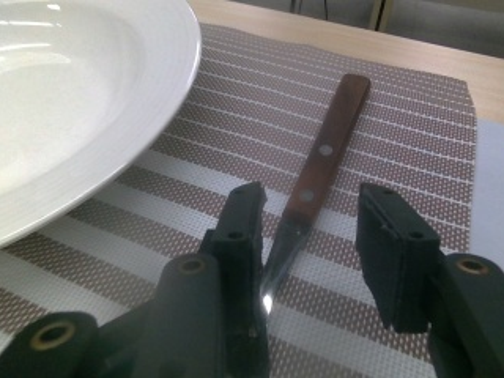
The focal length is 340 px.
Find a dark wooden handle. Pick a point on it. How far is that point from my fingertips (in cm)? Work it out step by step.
Where the fingertips would meet: at (306, 208), depth ≈ 11.2 cm
Dark wooden handle: at (328, 150), depth ≈ 15.6 cm
Ahead = object depth - fingertip depth = 15.6 - 11.2 = 4.4 cm
Right of the fingertips ≈ 1.3 cm
Down from the fingertips ≈ -2.4 cm
Straight-line distance = √(ahead² + right² + down²) = √(4.4² + 1.3² + (-2.4)²) = 5.2 cm
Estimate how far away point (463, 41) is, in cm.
117.6
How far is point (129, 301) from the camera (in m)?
0.122
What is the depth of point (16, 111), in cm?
17.3
